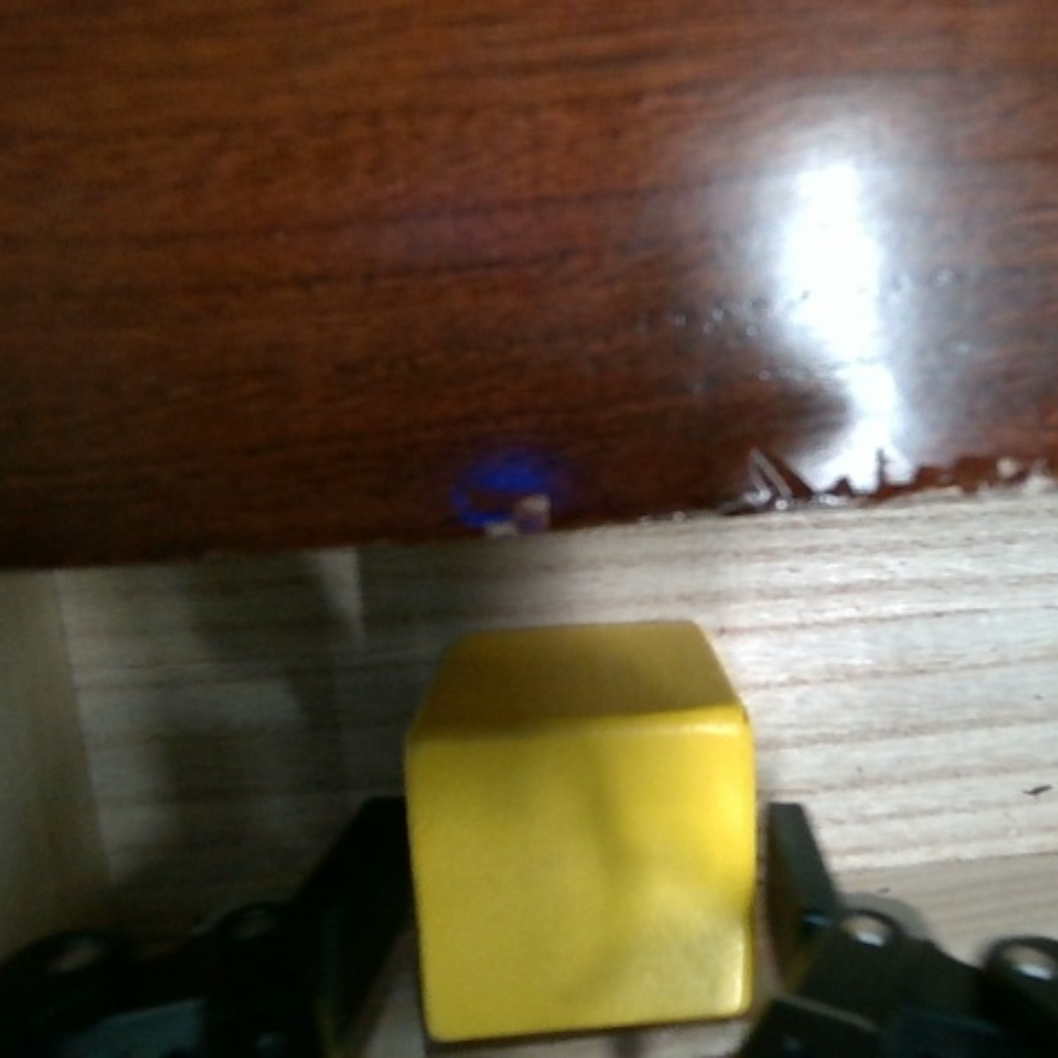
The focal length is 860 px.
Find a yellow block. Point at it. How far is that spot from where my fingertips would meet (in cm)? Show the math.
Where the fingertips would meet: pixel (593, 843), depth ≈ 16.4 cm
Yellow block: pixel (583, 776), depth ≈ 12.3 cm
Forward = object depth − fingertip depth = 12.3 − 16.4 = -4.1 cm
Right of the fingertips ≈ 0.1 cm
Down from the fingertips ≈ -2.4 cm
Straight-line distance = √(forward² + right² + down²) = √((-4.1)² + 0.1² + (-2.4)²) = 4.8 cm
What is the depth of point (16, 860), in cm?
14.2
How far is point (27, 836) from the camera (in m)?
0.145
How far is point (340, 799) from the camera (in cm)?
17.0
